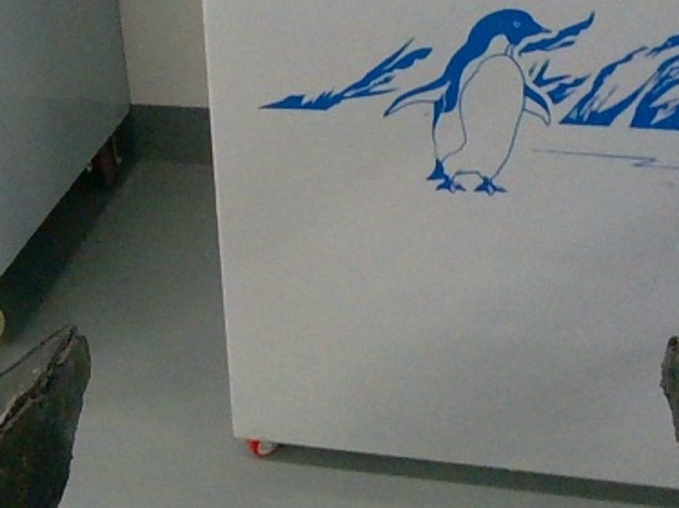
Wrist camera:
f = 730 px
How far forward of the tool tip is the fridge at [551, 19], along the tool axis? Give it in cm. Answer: 33.1 cm
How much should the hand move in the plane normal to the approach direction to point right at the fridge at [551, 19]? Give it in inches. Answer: 5.1 in right; 1.7 in down
